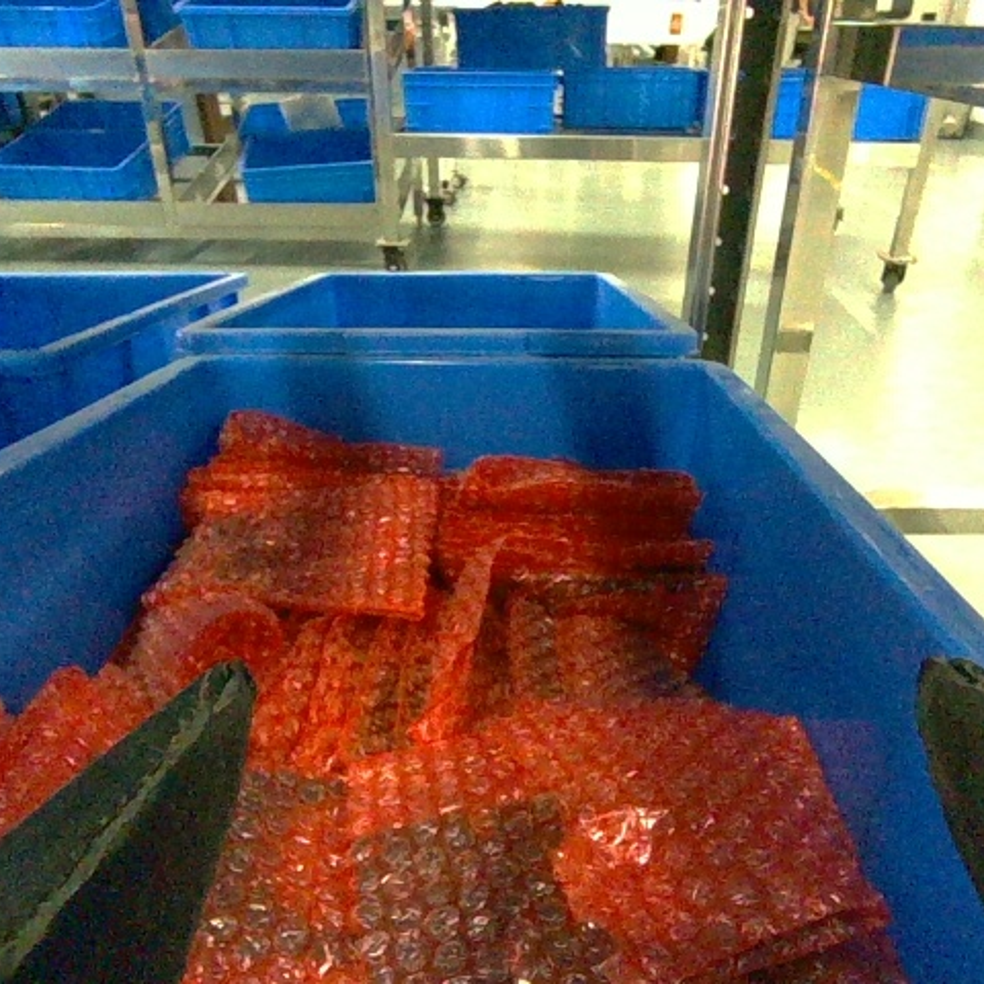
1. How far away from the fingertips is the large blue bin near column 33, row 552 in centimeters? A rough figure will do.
31 cm
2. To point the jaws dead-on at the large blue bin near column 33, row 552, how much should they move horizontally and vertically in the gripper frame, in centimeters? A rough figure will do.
21 cm left and 12 cm down
